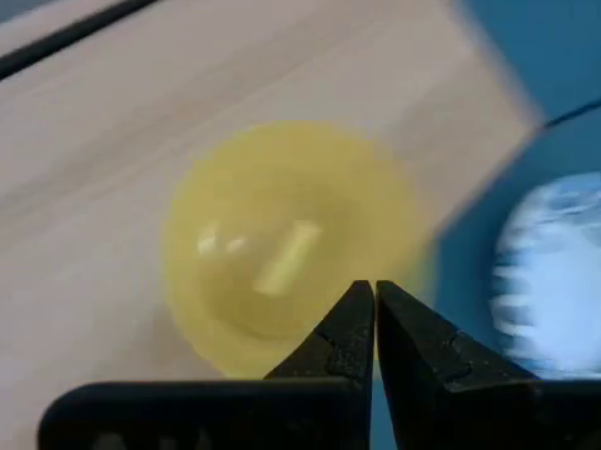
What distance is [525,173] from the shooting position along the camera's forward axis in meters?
0.357

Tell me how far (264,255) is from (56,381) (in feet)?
0.345

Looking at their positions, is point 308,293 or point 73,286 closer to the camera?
point 73,286

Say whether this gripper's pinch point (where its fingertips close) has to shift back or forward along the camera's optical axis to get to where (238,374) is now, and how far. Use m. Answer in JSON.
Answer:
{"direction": "forward", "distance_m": 0.092}

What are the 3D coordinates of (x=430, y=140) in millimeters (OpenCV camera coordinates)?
(87, -57, 265)

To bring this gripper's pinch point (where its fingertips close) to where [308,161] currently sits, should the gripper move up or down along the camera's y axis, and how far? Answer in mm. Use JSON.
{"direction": "up", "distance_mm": 56}

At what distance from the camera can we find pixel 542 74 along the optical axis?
0.383 m

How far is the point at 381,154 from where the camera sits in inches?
9.79

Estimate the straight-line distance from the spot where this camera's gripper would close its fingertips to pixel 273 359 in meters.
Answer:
0.114

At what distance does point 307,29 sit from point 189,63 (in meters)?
0.075

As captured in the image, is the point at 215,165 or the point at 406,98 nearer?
the point at 215,165

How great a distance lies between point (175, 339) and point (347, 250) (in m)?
0.101

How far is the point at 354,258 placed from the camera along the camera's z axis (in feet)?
0.765

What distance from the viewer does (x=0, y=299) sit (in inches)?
7.00

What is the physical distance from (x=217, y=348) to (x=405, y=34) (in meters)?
0.230

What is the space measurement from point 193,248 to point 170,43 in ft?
0.347

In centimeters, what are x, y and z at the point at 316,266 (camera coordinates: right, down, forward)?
(0.9, 2.3, 22.4)

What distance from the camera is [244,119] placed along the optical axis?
222 mm

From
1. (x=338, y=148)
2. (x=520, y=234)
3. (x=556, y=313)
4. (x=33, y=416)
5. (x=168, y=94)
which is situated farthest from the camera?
(x=556, y=313)

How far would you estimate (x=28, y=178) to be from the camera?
0.610ft

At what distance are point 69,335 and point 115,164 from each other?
0.079m

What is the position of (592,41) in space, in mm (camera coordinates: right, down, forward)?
(323, -203, 418)

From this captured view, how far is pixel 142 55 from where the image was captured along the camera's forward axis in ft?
0.681

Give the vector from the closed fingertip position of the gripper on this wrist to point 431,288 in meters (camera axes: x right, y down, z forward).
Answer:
(0.081, 0.028, 0.196)

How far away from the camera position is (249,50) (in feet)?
0.746

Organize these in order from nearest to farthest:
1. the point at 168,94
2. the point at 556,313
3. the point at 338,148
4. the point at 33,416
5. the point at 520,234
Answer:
the point at 33,416, the point at 168,94, the point at 338,148, the point at 520,234, the point at 556,313

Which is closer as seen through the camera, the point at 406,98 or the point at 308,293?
the point at 308,293
